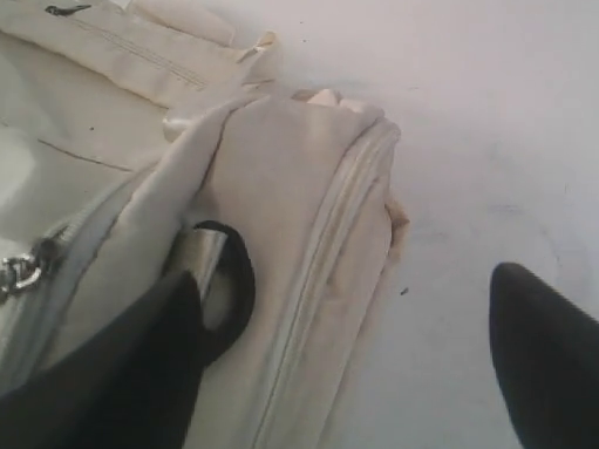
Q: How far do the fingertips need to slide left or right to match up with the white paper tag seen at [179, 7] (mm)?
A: Left 130mm.
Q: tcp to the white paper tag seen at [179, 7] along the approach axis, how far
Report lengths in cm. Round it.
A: Around 41cm.
